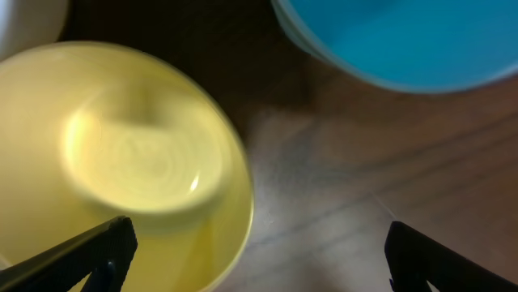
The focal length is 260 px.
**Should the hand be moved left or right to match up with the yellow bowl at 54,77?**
Looks like left.

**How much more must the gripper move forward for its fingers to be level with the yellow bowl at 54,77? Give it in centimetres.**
3.1 cm from the fingertips.

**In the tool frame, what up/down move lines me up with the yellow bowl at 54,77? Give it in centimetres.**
It's 5.3 cm up.

